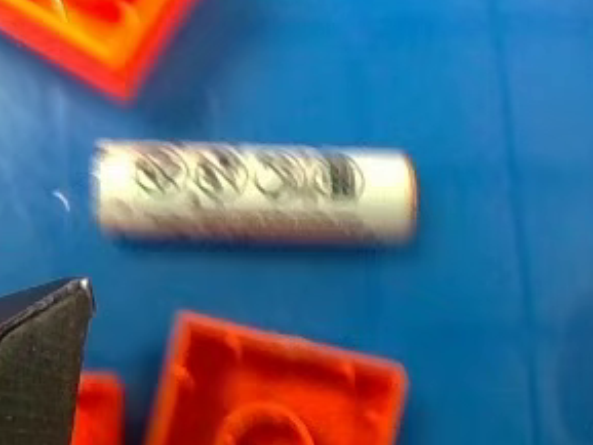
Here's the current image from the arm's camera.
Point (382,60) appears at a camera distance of 144 mm.
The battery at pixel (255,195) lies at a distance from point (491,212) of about 44 mm.
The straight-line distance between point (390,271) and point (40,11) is 69 mm.
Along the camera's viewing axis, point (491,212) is 143 mm out.
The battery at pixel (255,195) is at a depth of 126 mm.
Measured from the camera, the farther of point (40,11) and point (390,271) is point (390,271).
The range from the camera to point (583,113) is 150 mm.
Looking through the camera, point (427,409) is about 134 mm away.
